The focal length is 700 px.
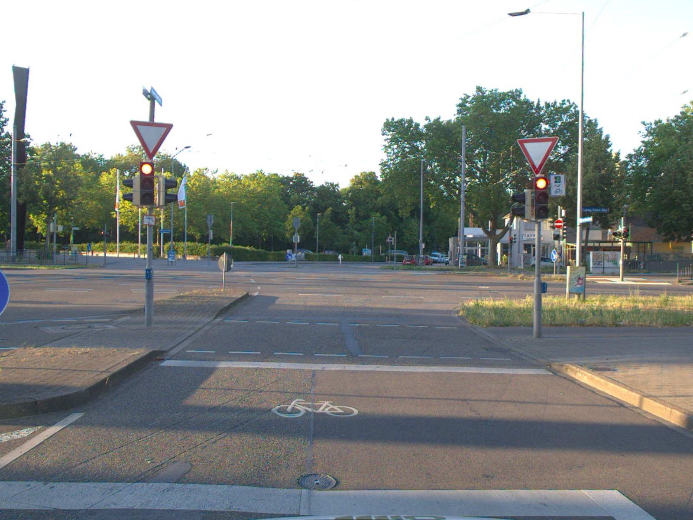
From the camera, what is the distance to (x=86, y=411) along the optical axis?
22.6ft

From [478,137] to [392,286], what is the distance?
36.3 m

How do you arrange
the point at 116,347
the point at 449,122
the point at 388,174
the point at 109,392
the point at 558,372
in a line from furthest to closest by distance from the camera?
the point at 449,122
the point at 388,174
the point at 116,347
the point at 558,372
the point at 109,392

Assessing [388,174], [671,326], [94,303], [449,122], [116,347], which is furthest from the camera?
[449,122]

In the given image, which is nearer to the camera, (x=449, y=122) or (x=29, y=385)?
(x=29, y=385)

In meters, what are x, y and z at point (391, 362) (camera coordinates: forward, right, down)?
(10.67, 0.69, 1.48)

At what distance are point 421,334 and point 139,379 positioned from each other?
6.95 meters

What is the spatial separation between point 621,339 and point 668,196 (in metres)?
52.8

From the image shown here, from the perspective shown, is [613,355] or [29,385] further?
[613,355]

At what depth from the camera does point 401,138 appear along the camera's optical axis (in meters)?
66.6

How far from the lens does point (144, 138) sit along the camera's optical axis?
13.8m

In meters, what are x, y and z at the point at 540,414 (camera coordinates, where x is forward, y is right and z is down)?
(7.19, 2.00, 1.52)

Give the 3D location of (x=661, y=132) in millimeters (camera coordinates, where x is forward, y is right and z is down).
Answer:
(71762, 32515, -12549)

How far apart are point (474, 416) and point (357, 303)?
1473 centimetres

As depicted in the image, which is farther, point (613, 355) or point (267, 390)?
point (613, 355)

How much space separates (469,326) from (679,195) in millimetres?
50233

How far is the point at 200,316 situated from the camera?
16.2m

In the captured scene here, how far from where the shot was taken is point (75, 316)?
16.7 m

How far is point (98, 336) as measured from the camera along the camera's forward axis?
500 inches

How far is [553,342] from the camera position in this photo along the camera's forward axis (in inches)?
527

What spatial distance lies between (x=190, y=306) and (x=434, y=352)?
812 cm

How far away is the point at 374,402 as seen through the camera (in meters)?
7.59

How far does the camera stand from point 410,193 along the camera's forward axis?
65884 mm
